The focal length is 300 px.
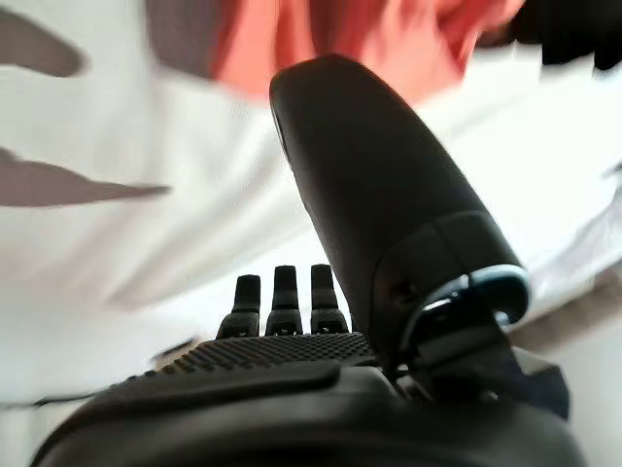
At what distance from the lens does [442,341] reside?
50 millimetres

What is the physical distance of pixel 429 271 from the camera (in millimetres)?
47

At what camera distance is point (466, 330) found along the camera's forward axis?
1.96 inches

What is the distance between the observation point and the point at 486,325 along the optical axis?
1.95 inches

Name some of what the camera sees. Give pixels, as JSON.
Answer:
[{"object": "red garment", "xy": [389, 39]}]
